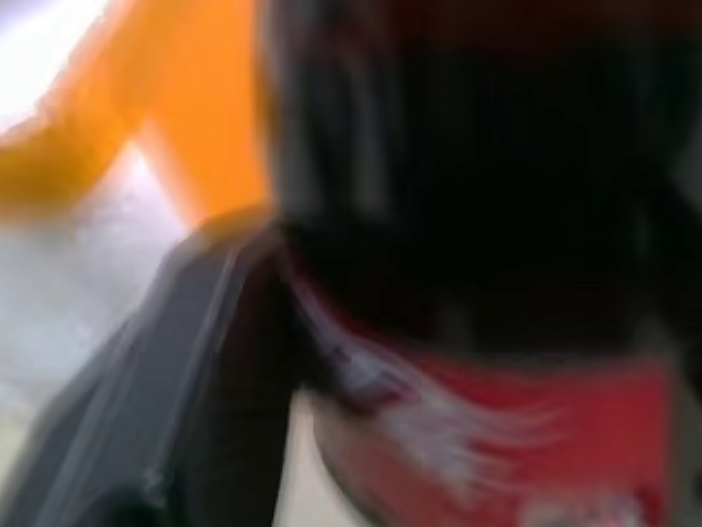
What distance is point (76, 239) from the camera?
13.5 centimetres

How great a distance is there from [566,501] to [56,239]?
3.70 inches

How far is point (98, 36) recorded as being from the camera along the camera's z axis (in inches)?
4.58

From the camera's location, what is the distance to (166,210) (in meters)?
0.135

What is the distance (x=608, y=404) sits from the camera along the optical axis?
6.4 centimetres

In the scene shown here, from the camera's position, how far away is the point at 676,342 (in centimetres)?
6.2

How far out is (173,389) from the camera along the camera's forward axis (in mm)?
65

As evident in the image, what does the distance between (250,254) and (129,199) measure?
5.9 cm

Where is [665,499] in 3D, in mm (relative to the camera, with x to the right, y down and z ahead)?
(25, 19, 69)

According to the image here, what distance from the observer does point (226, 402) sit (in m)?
0.068

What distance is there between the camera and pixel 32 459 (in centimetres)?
6.3

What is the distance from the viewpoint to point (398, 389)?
0.225 feet

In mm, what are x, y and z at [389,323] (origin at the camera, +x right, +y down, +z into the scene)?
(3, 4, 66)

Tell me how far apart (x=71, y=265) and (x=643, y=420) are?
0.338 ft

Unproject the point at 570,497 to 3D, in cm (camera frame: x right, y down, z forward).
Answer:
(1.7, 1.8, 6.8)
